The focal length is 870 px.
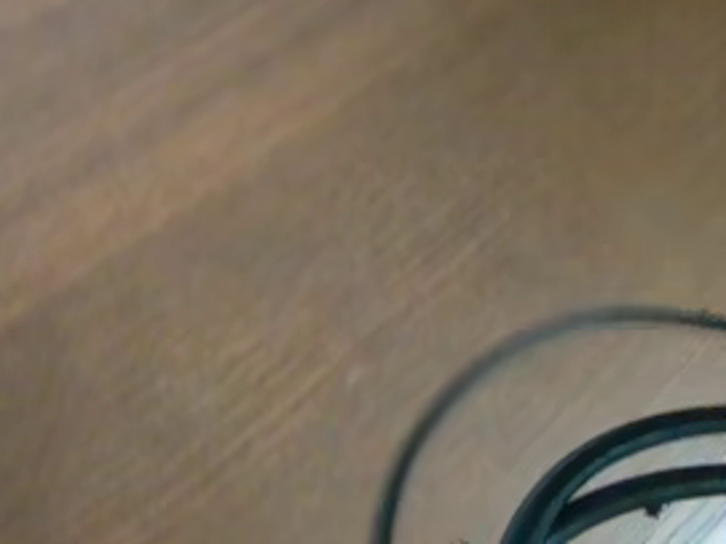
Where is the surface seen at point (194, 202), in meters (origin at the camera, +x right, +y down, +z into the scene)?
(-0.070, -0.029, 0.391)

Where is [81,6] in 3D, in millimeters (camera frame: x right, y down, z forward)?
(-124, -119, 422)

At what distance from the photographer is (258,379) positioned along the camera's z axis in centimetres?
36.2

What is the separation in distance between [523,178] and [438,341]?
0.328 ft

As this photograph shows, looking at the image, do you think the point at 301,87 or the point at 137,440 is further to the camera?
the point at 301,87

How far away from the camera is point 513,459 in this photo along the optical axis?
14.35 inches

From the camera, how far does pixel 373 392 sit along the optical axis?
368 millimetres

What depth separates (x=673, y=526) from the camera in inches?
14.29

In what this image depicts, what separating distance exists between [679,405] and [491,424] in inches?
3.69

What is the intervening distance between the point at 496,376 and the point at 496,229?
74mm

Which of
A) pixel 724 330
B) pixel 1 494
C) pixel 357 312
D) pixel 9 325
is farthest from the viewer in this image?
pixel 724 330

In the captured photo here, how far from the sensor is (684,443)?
380mm

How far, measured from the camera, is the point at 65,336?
35.8cm

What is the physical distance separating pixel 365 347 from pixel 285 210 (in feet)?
0.23

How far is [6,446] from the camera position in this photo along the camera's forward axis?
338 millimetres

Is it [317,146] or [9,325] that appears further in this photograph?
[317,146]

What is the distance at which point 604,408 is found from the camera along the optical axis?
381mm

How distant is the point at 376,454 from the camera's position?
357mm

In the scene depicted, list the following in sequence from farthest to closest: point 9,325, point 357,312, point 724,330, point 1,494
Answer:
1. point 724,330
2. point 357,312
3. point 9,325
4. point 1,494

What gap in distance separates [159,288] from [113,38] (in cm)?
12.4

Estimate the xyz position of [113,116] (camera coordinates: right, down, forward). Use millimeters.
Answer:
(-105, -67, 402)

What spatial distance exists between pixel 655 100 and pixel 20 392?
1.110 feet
